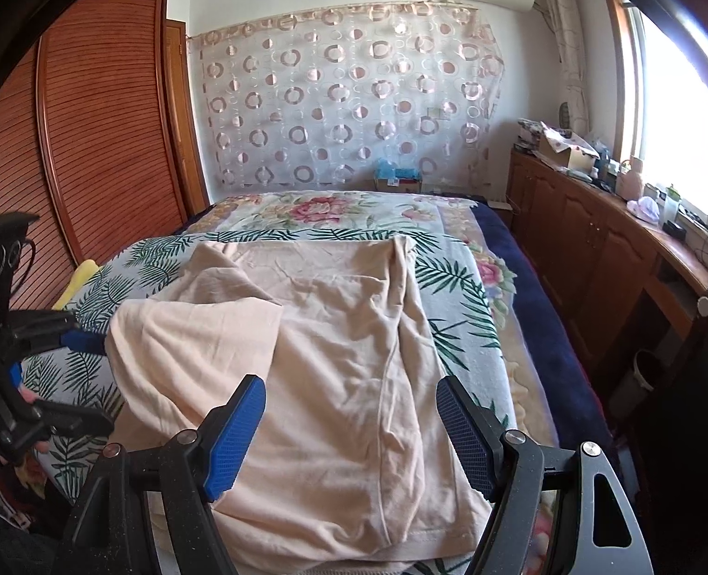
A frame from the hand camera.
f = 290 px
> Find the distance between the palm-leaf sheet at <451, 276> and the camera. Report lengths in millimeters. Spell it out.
three hundred twenty-two millimetres
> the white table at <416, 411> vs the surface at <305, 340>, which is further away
white table not visible
